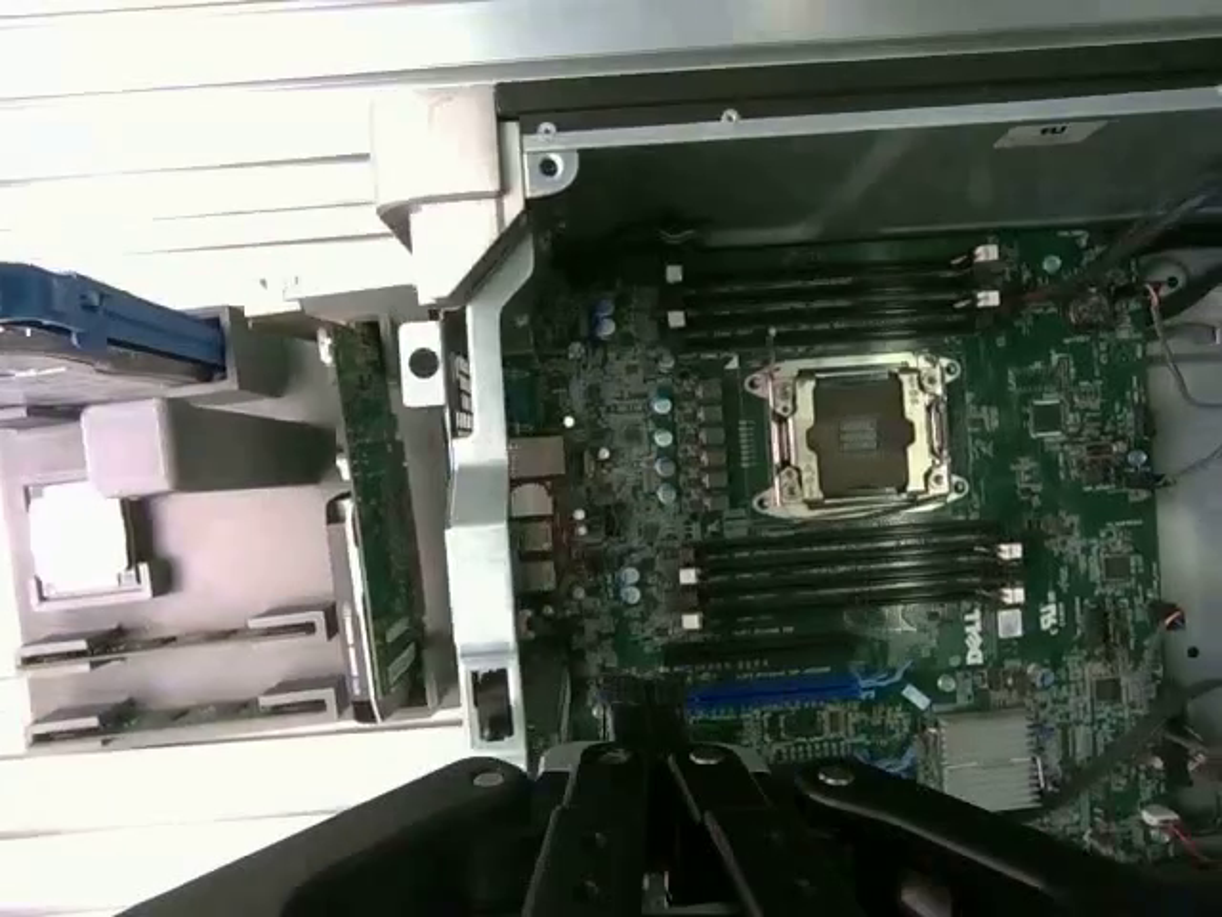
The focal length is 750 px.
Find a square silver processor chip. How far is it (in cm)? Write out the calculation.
Location: (860, 447)
Endpoints: (770, 442), (947, 430)
Apparent size = √((947 − 770)² + (442 − 430)²) = 177 px
Physical size ≈ 8.4 cm
Depth = focal length × physical size / apparent size = 750 × 8.4 / 177 = 35.6 cm
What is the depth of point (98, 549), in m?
0.35
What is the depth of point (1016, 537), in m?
0.36
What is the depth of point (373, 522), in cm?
30.4
